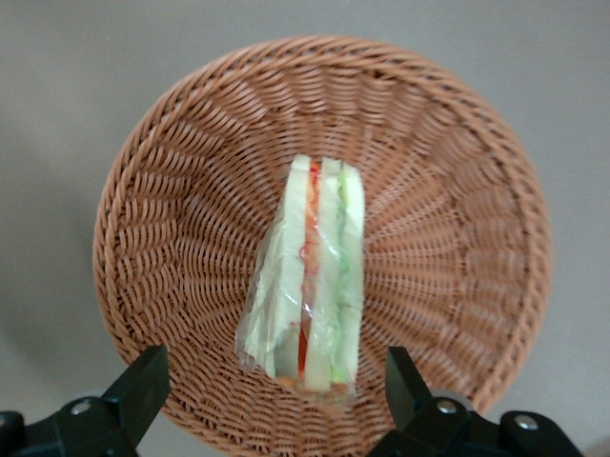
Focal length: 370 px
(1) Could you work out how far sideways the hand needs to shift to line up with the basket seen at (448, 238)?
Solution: right 0.116 m
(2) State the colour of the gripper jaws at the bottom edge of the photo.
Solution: The gripper jaws are black.
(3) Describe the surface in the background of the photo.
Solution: It is a plain, smooth grey surface.
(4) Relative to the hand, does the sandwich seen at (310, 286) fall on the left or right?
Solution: right
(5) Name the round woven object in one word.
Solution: Basket
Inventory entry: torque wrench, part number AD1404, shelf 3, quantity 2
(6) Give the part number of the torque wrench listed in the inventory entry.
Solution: The torque wrench's part number is AD1404.
